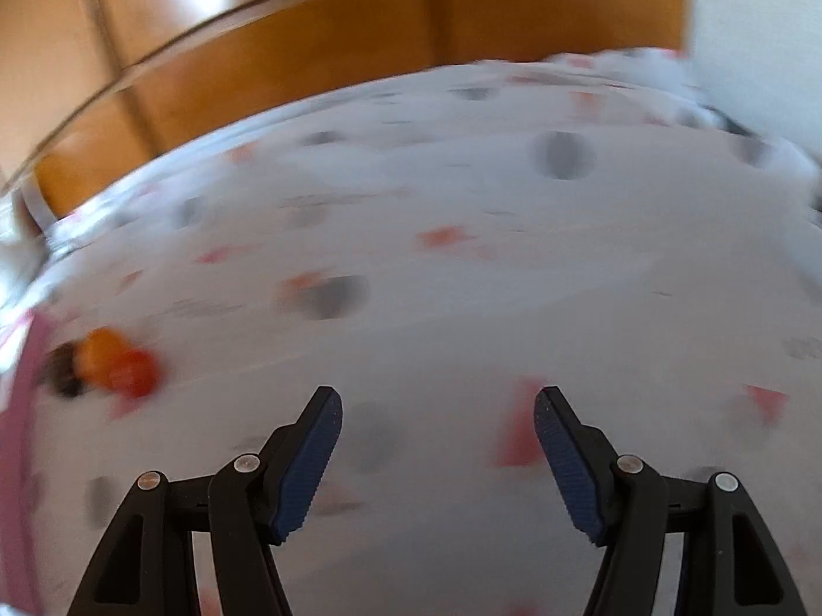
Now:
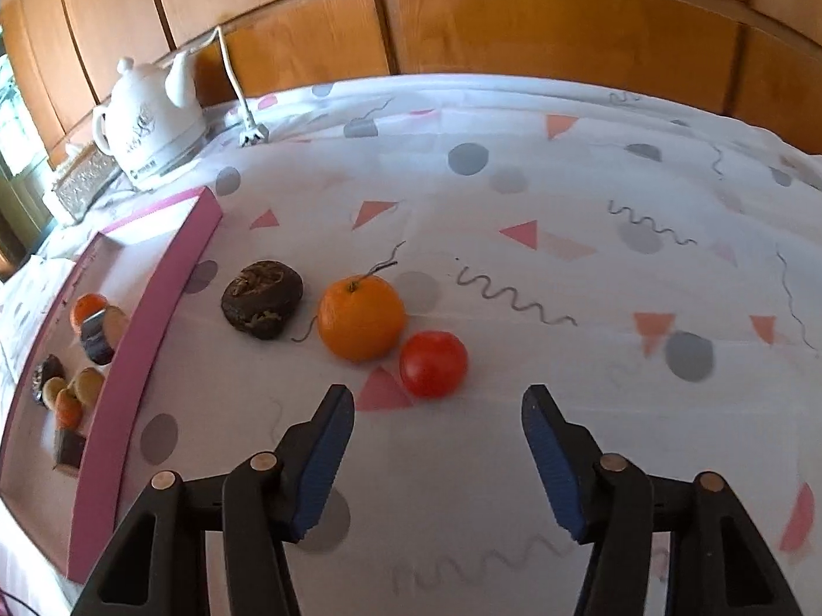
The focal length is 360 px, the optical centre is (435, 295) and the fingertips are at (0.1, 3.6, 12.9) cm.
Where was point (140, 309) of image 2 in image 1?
[10, 409]
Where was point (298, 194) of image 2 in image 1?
[87, 287]
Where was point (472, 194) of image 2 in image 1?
[187, 241]
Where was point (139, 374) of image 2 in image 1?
[16, 452]
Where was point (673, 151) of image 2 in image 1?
[347, 125]
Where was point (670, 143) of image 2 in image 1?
[343, 120]
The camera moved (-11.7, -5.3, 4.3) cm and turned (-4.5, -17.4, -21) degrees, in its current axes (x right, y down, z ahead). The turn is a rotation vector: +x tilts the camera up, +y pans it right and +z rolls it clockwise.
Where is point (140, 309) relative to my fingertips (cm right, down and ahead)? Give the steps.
In image 1: (10, 409)
Lens distortion: too large to triangulate
Depth by eye ≈ 16.3 cm
Right of the camera ≈ -17.8 cm
Down from the camera ≈ 0.8 cm
Offset = (right, down, depth) - fingertips = (-17.8, 0.8, 16.3) - (0.1, 3.6, 12.9) = (-17.9, -2.8, 3.4) cm
If I closed now, would that point be between the fingertips? no
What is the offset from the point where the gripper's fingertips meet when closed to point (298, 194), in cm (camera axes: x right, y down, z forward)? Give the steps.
In image 1: (87, 287)
Lens distortion: too large to triangulate
Depth by eye ≈ 26.3 cm
Right of the camera ≈ -10.9 cm
Down from the camera ≈ -8.0 cm
Offset = (right, down, depth) - fingertips = (-10.9, -8.0, 26.3) - (0.1, 3.6, 12.9) = (-11.0, -11.6, 13.4) cm
If I closed now, would that point be between the fingertips? no
